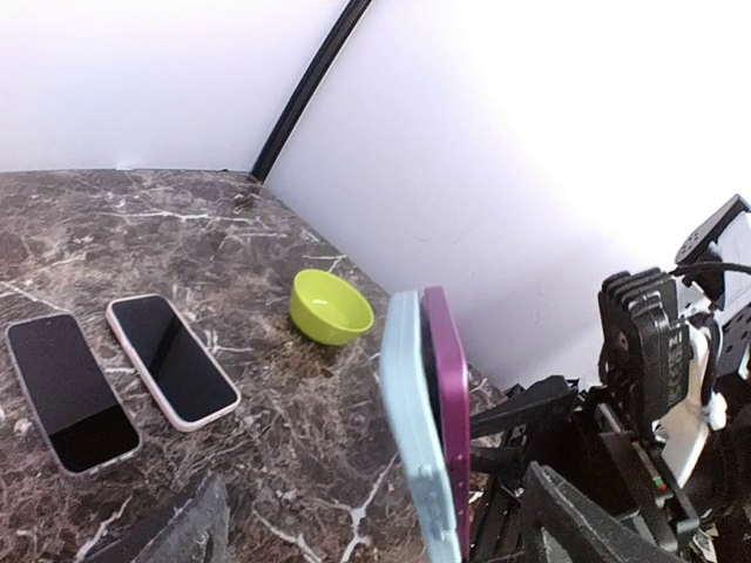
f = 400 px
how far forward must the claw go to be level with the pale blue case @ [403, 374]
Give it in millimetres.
21 millimetres.

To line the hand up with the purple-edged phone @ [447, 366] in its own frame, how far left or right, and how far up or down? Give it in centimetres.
Right 1.9 centimetres, up 2.5 centimetres.

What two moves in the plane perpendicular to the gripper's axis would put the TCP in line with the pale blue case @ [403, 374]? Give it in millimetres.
Right 7 millimetres, up 24 millimetres.

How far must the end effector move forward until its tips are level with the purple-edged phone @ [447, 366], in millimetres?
23 millimetres.

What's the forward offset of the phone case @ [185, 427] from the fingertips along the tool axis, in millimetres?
158 millimetres.

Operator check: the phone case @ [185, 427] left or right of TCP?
Left.

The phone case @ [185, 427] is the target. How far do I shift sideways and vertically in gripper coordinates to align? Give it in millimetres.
Left 151 millimetres, down 141 millimetres.

